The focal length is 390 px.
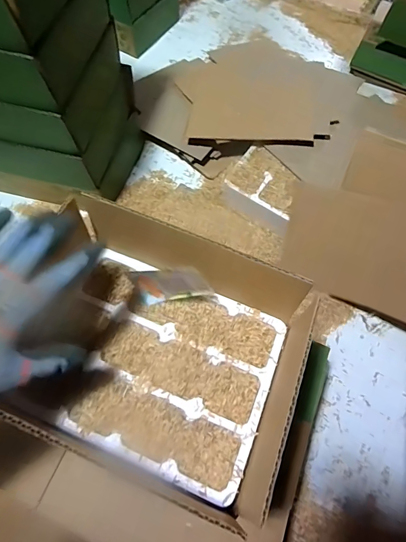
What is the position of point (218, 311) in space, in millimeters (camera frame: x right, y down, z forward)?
(19, 44, 452)

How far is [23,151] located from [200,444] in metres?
0.567

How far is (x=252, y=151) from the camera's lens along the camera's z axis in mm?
714

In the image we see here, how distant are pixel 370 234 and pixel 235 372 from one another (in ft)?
1.061

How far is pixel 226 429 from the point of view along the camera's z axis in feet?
1.313

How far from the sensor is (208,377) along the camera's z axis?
16.33 inches

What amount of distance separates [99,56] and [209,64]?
0.402 meters

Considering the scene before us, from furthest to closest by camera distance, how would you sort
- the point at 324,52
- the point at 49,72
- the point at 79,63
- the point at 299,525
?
the point at 324,52 > the point at 299,525 > the point at 79,63 > the point at 49,72

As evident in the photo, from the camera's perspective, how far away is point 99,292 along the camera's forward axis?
448 millimetres

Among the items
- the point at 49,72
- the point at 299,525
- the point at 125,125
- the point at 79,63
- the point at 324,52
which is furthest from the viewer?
the point at 324,52

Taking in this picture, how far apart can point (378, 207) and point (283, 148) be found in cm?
22.5

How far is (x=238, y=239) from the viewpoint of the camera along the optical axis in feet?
2.315

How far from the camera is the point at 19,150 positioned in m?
0.678

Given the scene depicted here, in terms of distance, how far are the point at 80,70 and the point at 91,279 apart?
0.280 m

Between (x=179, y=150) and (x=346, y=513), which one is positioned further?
(x=179, y=150)

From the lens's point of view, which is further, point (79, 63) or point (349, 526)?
point (349, 526)

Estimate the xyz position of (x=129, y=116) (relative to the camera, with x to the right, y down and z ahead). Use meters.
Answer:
(-0.139, -0.293, 0.712)

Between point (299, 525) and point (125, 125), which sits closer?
point (299, 525)

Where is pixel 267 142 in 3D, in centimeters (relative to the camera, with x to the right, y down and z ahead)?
(12.4, -25.0, 72.0)

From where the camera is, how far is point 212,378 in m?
0.415

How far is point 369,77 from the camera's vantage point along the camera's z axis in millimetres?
871

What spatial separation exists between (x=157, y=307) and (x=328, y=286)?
1.084ft

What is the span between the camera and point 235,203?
0.743 meters
